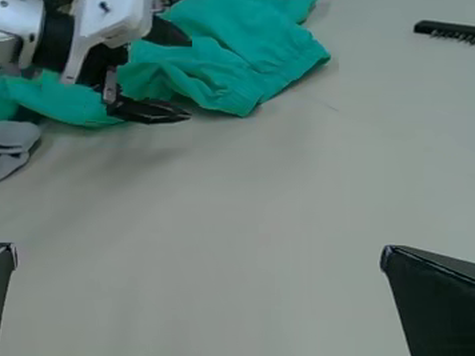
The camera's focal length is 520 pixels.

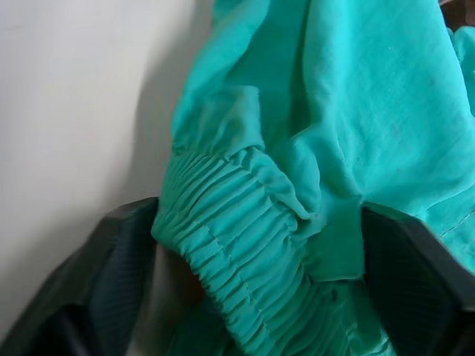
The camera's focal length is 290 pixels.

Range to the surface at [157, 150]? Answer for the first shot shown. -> About 0.506 m from the camera.
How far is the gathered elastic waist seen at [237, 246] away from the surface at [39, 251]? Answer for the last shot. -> I'd say 0.054 m.
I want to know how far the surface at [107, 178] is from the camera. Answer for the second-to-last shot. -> Around 0.480 m.
